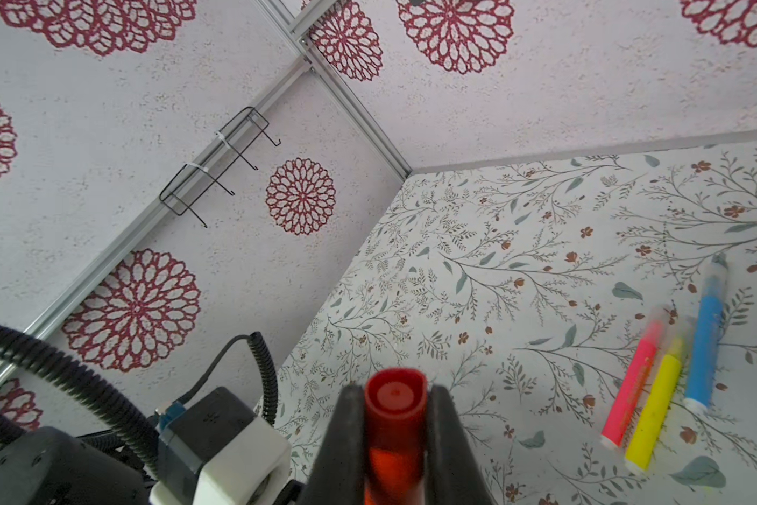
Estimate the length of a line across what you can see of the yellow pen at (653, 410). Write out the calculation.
True size ≈ 13.8 cm
Edges: (632, 472), (686, 320)
Size in the image = √((686 - 632)² + (472 - 320)²) = 161 px
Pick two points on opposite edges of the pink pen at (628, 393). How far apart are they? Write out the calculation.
True size ≈ 13.8 cm
Edges: (607, 447), (664, 305)
Size in the image = √((664 - 607)² + (447 - 305)²) = 153 px
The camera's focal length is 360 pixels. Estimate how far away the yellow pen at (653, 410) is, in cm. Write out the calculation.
Distance = focal length × true size / size in the image = 360 × 13.8 / 161 = 30.9 cm
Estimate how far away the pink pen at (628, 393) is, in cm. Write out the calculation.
Distance = focal length × true size / size in the image = 360 × 13.8 / 153 = 32.5 cm
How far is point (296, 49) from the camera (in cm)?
83.7
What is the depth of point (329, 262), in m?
0.894
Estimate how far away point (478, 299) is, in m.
0.525
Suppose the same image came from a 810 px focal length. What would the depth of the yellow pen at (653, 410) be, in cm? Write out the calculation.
Distance = focal length × true size / size in the image = 810 × 13.8 / 161 = 69.4 cm
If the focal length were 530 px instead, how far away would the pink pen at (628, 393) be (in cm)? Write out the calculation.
Distance = focal length × true size / size in the image = 530 × 13.8 / 153 = 47.8 cm
